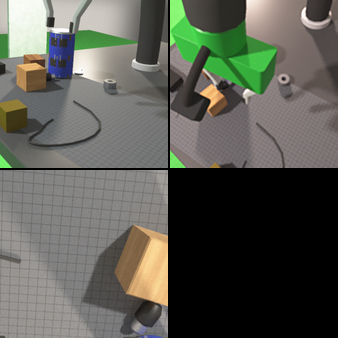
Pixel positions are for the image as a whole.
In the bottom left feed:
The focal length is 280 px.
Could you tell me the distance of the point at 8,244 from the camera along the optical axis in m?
0.253

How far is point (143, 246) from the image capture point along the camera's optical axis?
219 millimetres

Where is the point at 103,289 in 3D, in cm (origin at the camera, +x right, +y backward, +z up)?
(2.0, -27.6, -3.5)

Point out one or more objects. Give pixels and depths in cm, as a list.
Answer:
- plug [146,316]: 26.7 cm
- block [158,267]: 22.0 cm

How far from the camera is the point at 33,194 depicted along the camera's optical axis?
24.1 centimetres

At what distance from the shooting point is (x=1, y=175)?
0.233m

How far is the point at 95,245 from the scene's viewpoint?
0.261 metres

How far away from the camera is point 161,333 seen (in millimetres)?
298

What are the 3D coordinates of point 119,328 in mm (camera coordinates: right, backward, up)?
(37, -291, -77)

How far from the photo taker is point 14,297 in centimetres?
27.0

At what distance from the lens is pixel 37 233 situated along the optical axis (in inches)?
9.93
